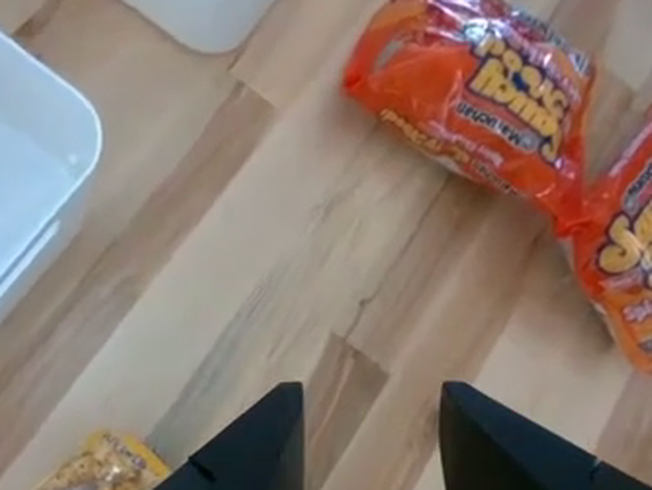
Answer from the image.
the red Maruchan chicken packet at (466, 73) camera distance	33.2 centimeters.
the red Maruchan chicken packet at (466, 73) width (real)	13.8 centimeters.
